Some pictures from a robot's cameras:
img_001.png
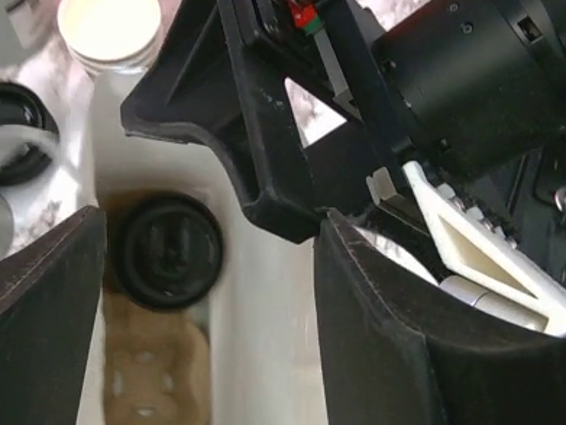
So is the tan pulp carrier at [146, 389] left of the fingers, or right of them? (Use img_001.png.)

left

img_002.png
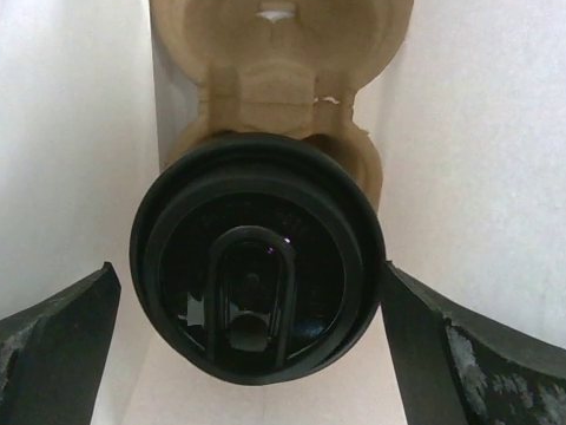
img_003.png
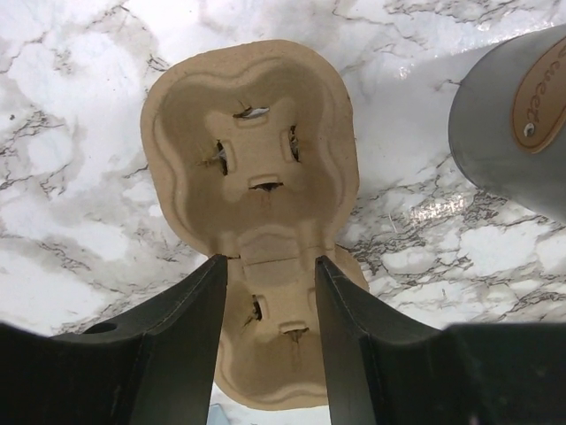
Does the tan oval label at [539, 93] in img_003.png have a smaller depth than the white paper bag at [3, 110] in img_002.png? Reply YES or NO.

YES

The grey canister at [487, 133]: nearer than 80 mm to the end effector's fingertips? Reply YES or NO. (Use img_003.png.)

NO

